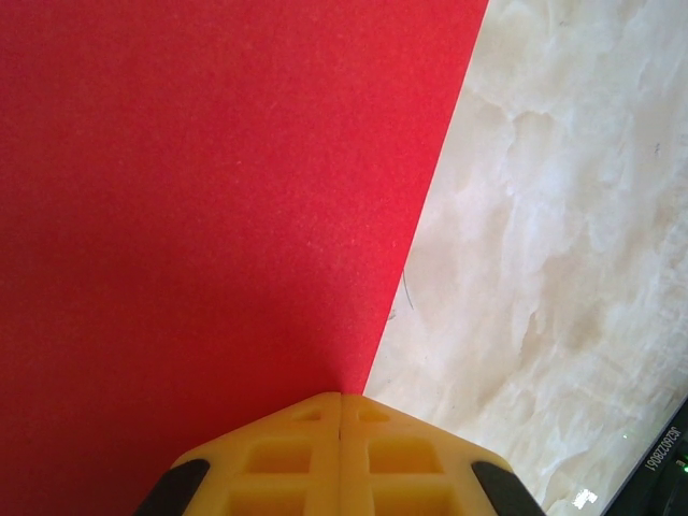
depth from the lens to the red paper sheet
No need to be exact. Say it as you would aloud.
Seven centimetres
